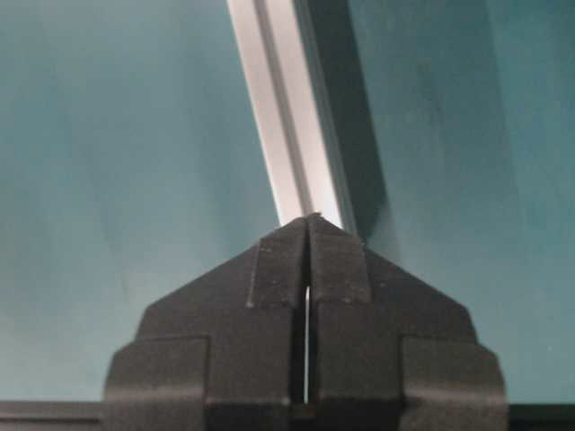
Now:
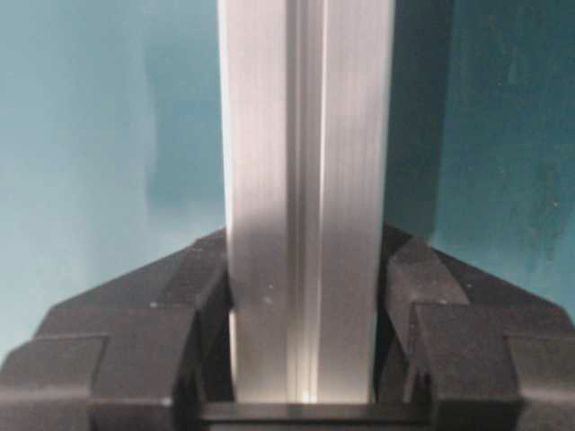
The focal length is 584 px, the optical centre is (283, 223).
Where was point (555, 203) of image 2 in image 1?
[427, 80]
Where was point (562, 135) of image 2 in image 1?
[418, 43]
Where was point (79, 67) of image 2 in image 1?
[179, 68]
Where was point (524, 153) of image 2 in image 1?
[402, 58]
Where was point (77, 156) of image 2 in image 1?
[184, 113]
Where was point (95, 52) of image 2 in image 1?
[185, 59]
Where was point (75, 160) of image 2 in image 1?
[183, 115]
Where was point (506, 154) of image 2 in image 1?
[393, 61]
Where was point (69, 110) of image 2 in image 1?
[177, 91]
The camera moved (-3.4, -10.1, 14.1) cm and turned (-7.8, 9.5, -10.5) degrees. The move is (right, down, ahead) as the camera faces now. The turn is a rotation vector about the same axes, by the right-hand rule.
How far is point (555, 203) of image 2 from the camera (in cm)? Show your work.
In image 1: (427, 80)
Lens distortion: small
Without the rotation = (427, 80) rotated by (7.8, -9.5, 10.5) degrees = (362, 19)
Parallax in x = 362 - 555 = -193 px
Pixels from centre = 362 - 283 = 79 px
Depth = (focal length · move right - pixels from centre · move ahead) / parallax = (584 · (-3.4) - 79 · 14.1) / (-193) = (-1985.6 - 1113.9) / (-193) = -3099.5 / (-193) = 16.1 cm
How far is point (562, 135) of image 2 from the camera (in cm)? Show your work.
In image 1: (418, 43)
Lens distortion: small
Without the rotation = (418, 43) rotated by (7.8, -9.5, 10.5) degrees = (362, -21)
Parallax in x = 362 - 562 = -200 px
Pixels from centre = 362 - 283 = 79 px
Depth = (focal length · move right - pixels from centre · move ahead) / parallax = (584 · (-3.4) - 79 · 14.1) / (-200) = (-1985.6 - 1113.9) / (-200) = -3099.5 / (-200) = 15.5 cm
